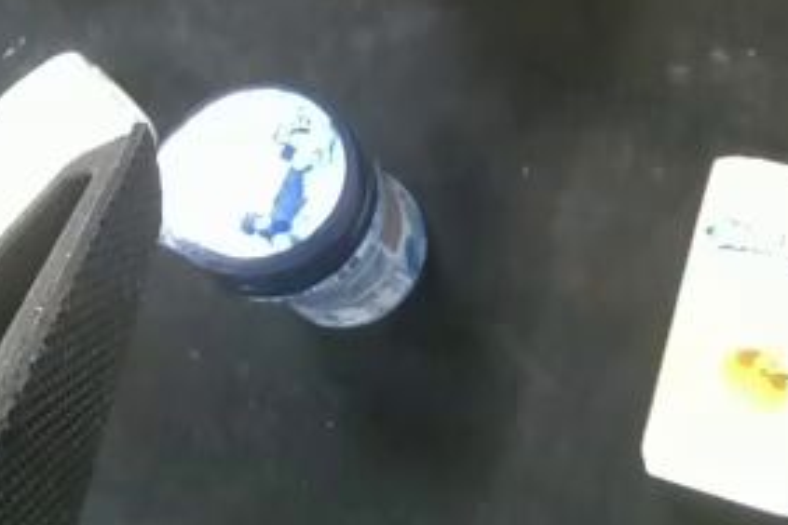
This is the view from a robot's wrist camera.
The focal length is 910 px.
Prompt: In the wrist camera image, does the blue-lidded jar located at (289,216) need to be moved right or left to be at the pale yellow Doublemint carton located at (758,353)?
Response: right

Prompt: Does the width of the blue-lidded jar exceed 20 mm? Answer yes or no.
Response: yes

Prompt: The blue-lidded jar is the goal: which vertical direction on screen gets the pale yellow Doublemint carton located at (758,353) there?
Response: up

